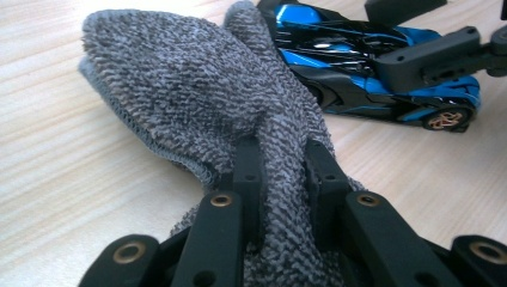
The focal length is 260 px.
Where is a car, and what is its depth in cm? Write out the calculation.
Position in the image: (330, 46)
Opposite edges: (364, 117), (383, 27)
Size in pixels = sqrt((383 - 364)^2 + (117 - 27)^2) = 92 px
Real size: about 5.4 cm
Distance from the camera = focal length * real size / size in pixels = 260 * 5.4 / 92 = 15.3 cm
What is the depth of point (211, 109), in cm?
8.6
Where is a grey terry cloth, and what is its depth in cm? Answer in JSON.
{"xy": [193, 79], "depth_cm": 8.3}
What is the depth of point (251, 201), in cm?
7.2
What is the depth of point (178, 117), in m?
0.083
